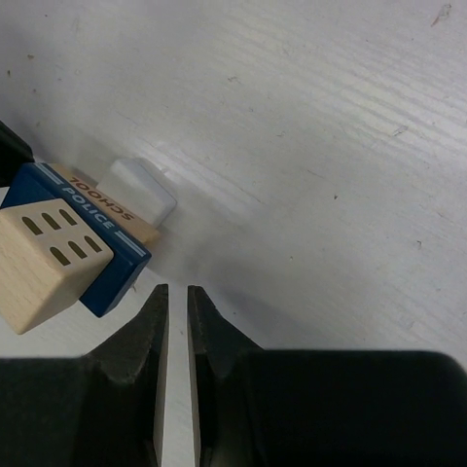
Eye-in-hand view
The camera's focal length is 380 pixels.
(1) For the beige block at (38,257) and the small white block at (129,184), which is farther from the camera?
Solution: the small white block
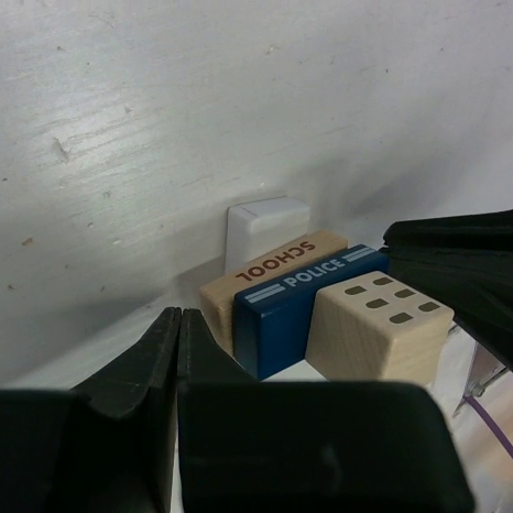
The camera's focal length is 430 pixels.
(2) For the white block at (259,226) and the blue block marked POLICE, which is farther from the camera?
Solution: the white block
